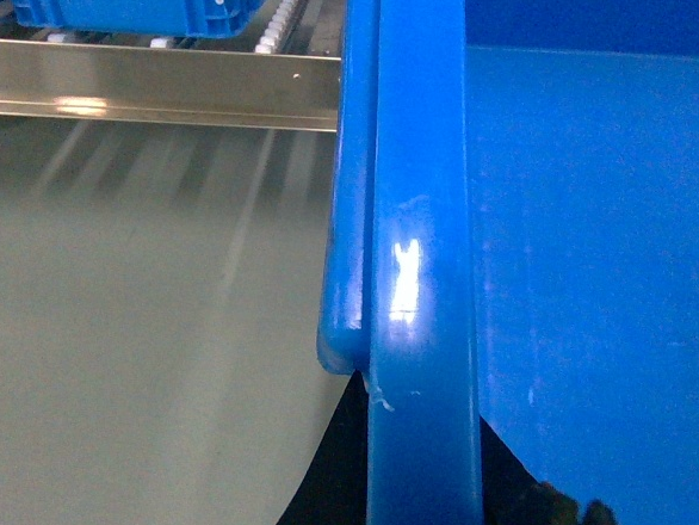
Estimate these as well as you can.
Q: Looking at this photo, would you say the point at (208,87) is nearer to the camera than the point at (595,36)?
A: no
Q: Is the point at (500,508) farther from the camera than the point at (674,239), or is it the other way around?
A: point at (674,239)
Q: If you stretched a string from the point at (595,36) straight to the point at (674,239), how long would it be? (Unit: cm) Roughly is fine. Number only.
A: 12
Q: What is the depth value of the point at (638,257)? (Unit: cm) Roughly is fine. Number only.
A: 24
Q: What's the z-distance of the point at (647,357) from the camera? (Unit: cm) Roughly is fine. Number only.
A: 22
Q: What's the depth to the point at (586,307)? (Unit: cm) Roughly is fine. Number only.
A: 23
